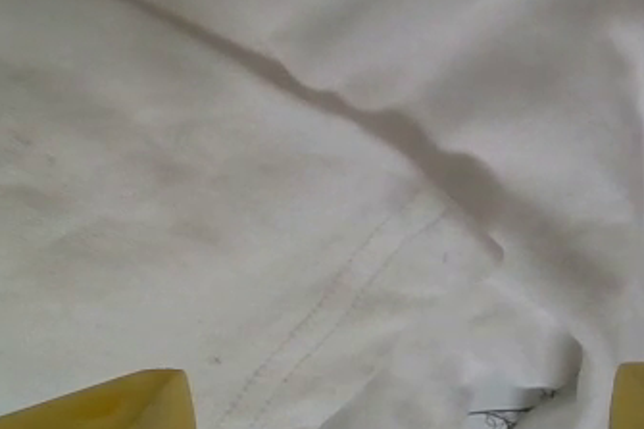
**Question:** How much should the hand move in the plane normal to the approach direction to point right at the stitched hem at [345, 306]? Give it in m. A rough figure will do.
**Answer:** 0.01m to the left, then 0.04m down

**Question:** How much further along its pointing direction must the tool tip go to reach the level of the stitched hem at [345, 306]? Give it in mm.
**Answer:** 61mm

